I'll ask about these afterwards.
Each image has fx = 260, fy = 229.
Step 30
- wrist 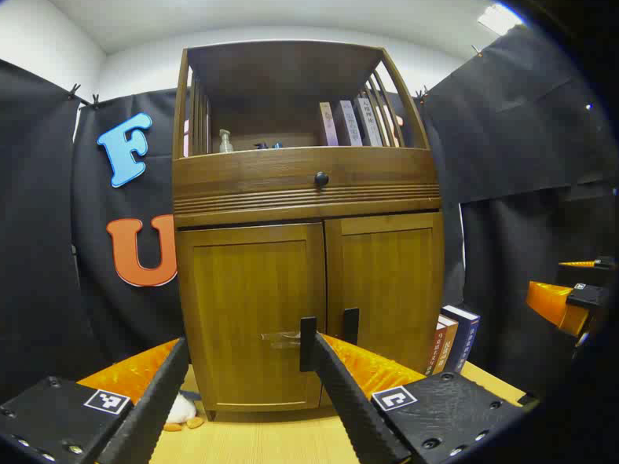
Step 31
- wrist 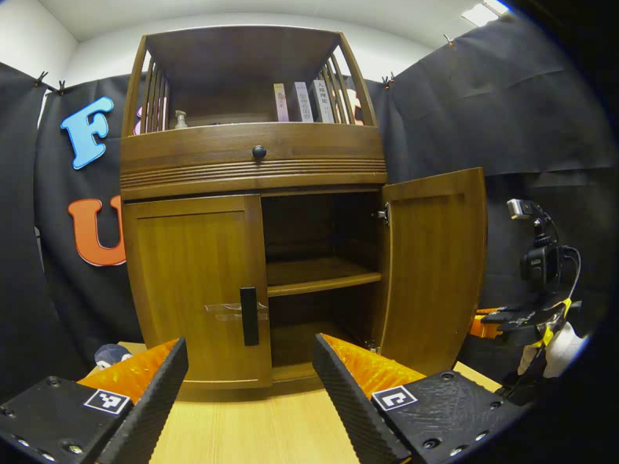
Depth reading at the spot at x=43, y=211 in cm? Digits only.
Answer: 54.0
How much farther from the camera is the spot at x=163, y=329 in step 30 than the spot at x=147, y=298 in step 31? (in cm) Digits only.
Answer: 38.6
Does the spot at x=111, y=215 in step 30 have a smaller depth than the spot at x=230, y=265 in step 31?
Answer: No
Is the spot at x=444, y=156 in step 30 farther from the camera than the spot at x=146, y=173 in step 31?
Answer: Yes
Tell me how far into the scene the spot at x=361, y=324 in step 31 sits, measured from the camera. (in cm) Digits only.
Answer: 64.7
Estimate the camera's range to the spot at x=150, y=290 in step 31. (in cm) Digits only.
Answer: 39.3
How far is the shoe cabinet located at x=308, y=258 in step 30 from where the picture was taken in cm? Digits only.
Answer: 44.8
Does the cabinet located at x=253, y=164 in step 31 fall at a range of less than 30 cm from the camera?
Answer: No
